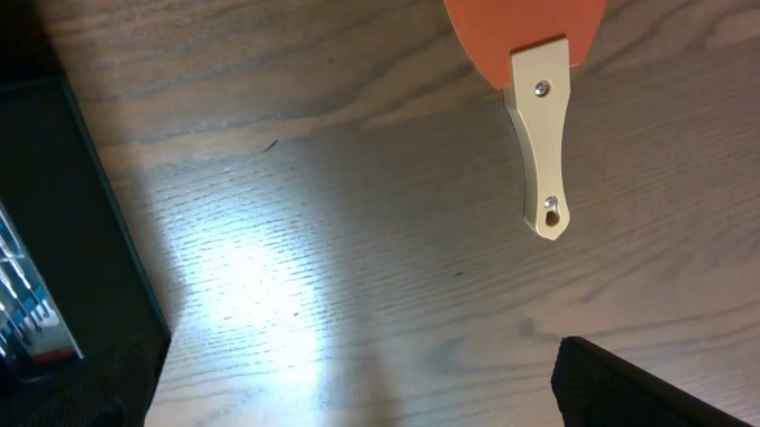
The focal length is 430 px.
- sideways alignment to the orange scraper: 10 centimeters to the right
